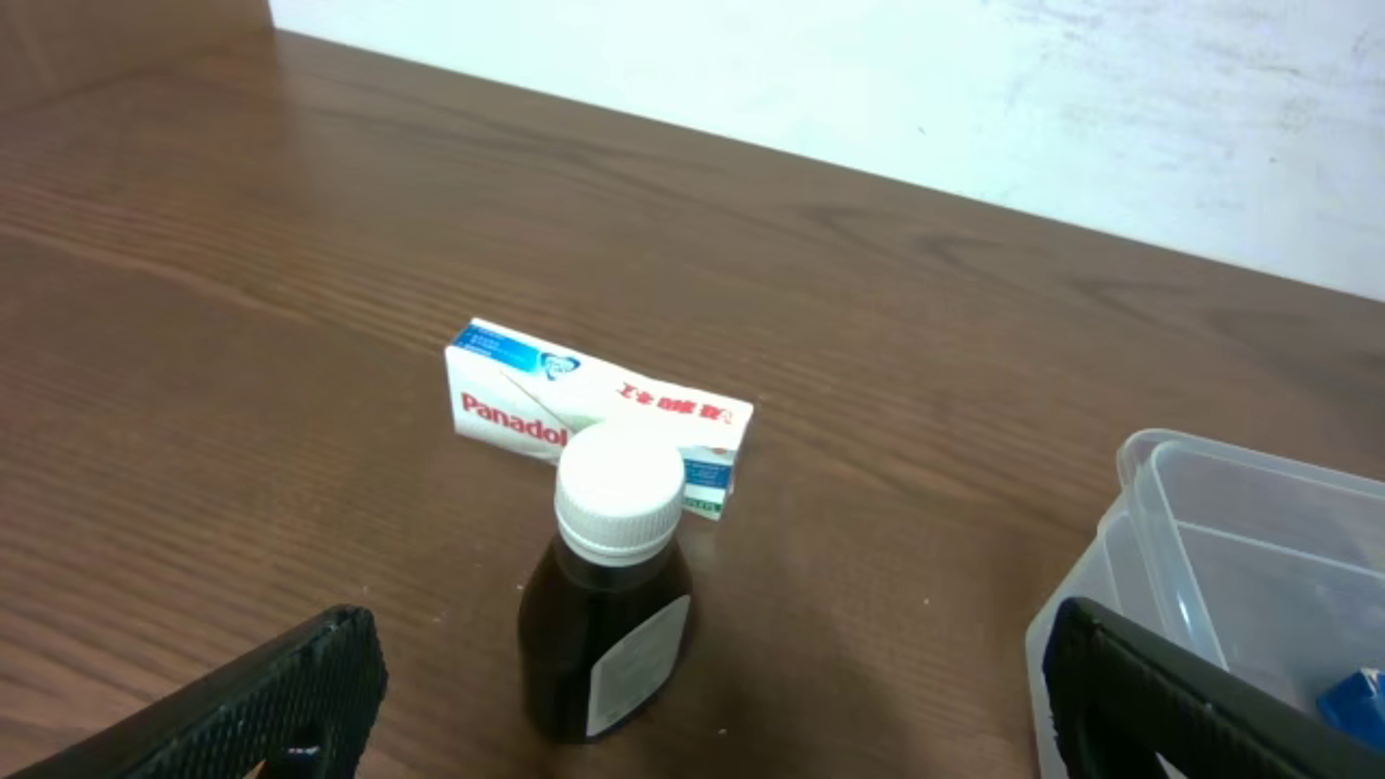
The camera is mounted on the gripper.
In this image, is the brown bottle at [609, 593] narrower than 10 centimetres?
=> Yes
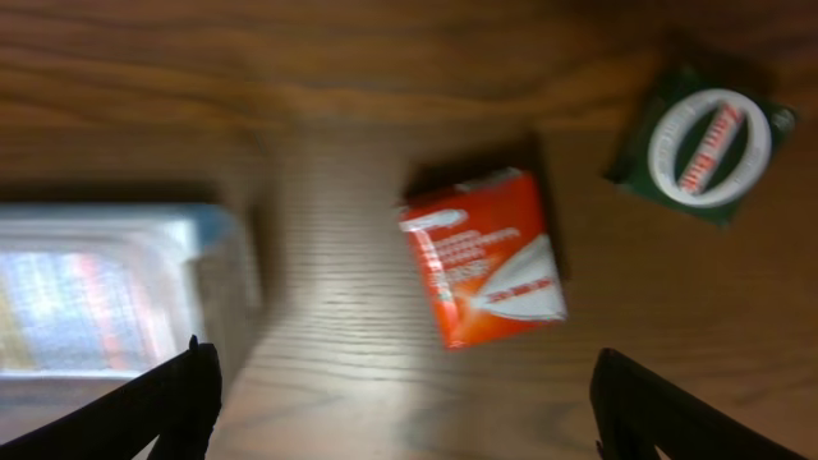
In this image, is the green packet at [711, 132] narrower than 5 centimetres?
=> No
